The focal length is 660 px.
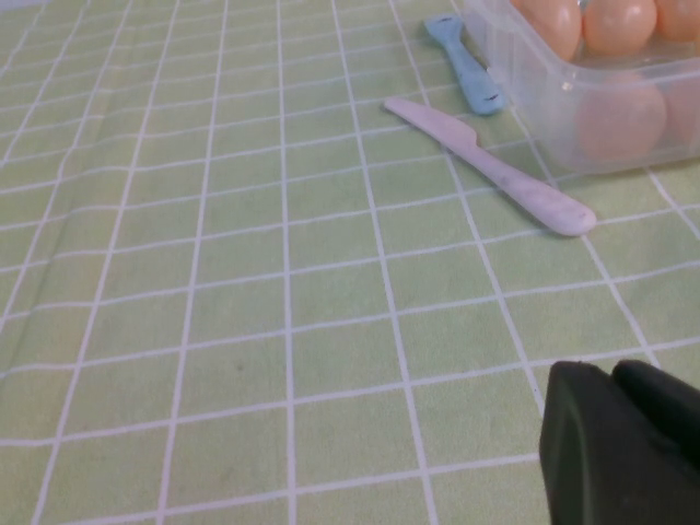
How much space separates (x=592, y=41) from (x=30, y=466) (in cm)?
38.5

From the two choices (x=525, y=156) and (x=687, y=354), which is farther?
(x=525, y=156)

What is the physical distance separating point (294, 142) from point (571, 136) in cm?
16.6

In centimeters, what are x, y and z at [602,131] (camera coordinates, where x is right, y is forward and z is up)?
(12.3, 31.7, 6.6)

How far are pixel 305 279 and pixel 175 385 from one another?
0.078 meters

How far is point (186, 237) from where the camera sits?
0.350 m

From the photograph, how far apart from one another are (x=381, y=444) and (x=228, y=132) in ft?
0.839

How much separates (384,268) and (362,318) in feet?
0.111

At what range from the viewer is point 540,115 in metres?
0.346

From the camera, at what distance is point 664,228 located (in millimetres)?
316

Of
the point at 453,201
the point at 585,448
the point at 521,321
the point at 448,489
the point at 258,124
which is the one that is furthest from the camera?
the point at 258,124

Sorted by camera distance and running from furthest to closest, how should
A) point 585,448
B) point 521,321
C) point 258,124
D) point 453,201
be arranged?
point 258,124
point 453,201
point 521,321
point 585,448

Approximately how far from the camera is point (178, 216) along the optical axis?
1.200 ft

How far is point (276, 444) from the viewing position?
25.0 centimetres

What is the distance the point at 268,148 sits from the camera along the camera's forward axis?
0.409 meters

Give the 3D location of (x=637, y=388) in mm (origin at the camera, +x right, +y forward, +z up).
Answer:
(44, 100, -18)

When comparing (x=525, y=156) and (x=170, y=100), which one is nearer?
(x=525, y=156)

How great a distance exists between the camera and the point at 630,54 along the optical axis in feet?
1.361

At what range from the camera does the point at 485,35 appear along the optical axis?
16.52 inches

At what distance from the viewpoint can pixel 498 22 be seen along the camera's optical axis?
0.375 meters

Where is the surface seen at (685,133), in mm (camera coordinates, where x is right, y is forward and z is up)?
(165, 321, 66)

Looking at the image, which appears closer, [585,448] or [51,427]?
[585,448]

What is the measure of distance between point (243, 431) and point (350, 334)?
62 mm
